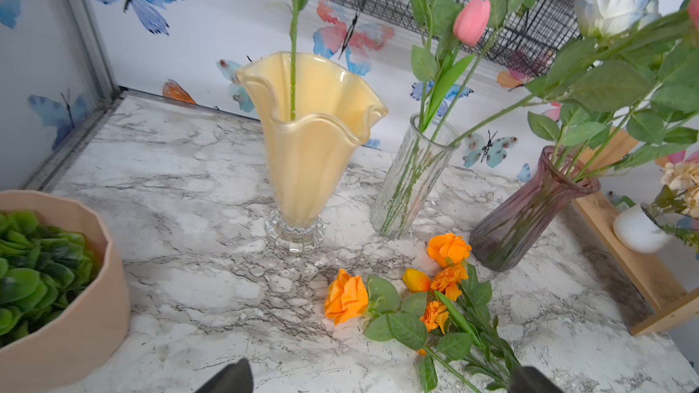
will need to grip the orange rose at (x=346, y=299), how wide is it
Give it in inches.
My estimate is 2 in.

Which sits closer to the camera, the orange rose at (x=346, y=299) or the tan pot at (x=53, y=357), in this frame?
I'd say the tan pot.

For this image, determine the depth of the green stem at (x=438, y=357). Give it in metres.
0.37 m from the camera.

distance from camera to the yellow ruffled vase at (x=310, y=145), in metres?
It's 0.27 m away.

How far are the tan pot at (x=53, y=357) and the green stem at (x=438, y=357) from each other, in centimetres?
Roughly 37 cm.

